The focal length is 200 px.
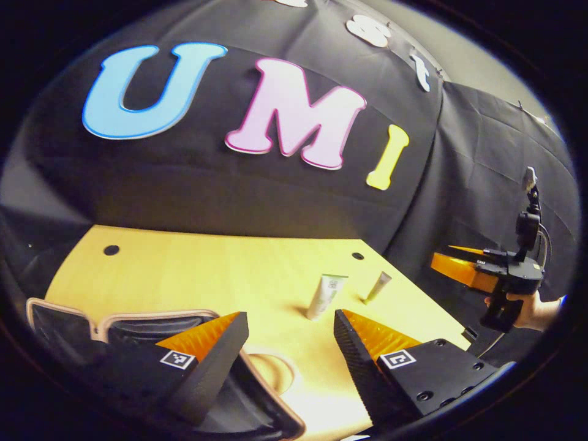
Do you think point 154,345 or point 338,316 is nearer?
point 154,345

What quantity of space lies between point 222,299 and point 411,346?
418mm

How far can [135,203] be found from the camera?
435 mm

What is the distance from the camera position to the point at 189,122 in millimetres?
367

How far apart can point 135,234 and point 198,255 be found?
0.238 m

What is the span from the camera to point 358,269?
26.06 inches

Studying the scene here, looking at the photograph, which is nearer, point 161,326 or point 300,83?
point 161,326

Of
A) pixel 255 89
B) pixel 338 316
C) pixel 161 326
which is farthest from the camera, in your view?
pixel 255 89

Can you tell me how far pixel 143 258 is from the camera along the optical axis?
40.8 cm

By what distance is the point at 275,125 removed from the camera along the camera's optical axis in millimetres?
431

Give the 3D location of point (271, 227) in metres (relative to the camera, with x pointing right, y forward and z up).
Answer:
(-0.077, 0.650, -0.027)

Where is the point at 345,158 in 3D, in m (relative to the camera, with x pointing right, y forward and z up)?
(0.164, 0.575, 0.222)

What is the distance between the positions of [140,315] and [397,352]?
0.355m

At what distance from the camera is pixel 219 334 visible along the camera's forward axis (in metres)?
0.096

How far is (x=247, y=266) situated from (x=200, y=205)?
24.7 cm

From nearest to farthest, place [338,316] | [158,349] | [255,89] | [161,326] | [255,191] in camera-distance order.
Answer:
[158,349], [338,316], [161,326], [255,89], [255,191]

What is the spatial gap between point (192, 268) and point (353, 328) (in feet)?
1.531

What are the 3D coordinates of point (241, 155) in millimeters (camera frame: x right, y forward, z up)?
(-134, 467, 189)

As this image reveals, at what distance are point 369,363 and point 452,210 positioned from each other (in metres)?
1.053

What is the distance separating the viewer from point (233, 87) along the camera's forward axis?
0.338 m

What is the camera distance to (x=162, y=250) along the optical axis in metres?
0.467

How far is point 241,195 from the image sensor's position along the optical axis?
546 millimetres

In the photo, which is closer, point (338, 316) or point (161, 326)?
point (338, 316)
